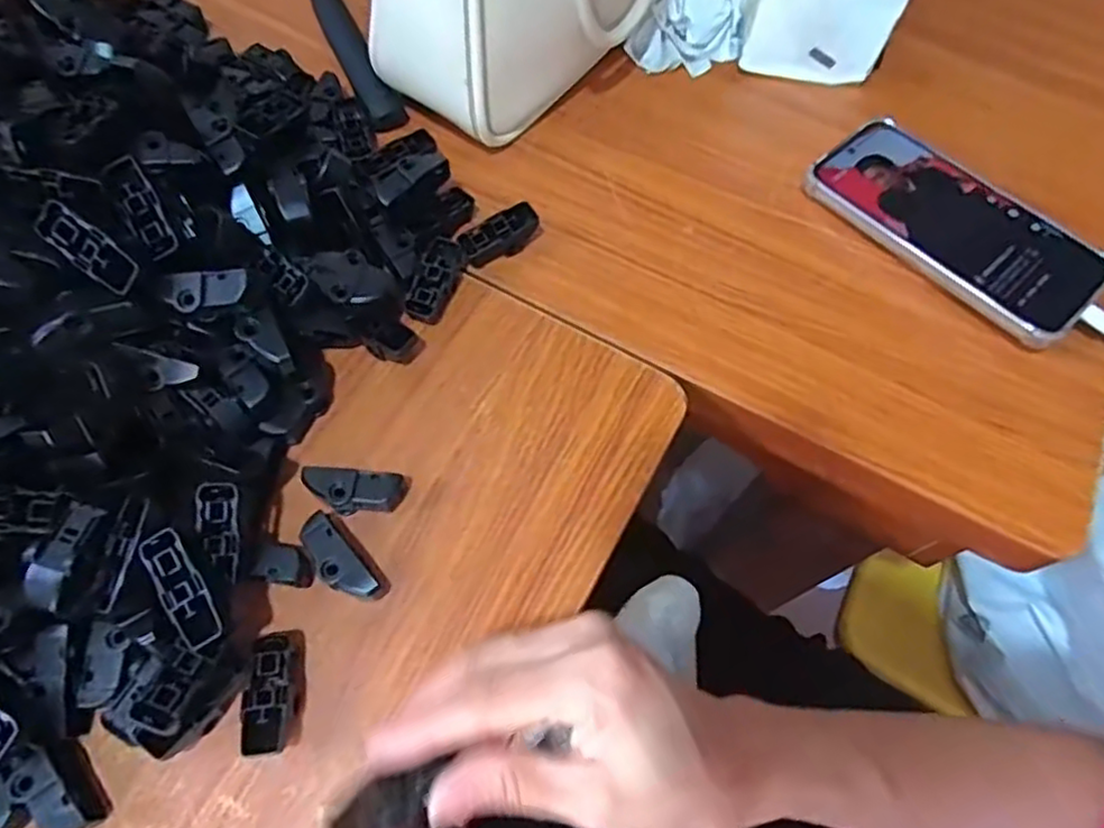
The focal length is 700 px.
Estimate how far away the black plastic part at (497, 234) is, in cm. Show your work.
Edge pixels: (463, 255), (538, 217)
Real size ≈ 4.8 cm
Size in the image = √((538 − 463)² + (255 − 217)²) = 84 px
Depth = focal length × real size / size in the image = 700 × 4.8 / 84 = 40.0 cm
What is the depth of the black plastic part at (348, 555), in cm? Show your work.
Edge pixels: (308, 518), (376, 598)
Real size ≈ 4.8 cm
Size in the image = √((376 − 308)² + (598 − 518)²) = 105 px
Depth = focal length × real size / size in the image = 700 × 4.8 / 105 = 32.0 cm
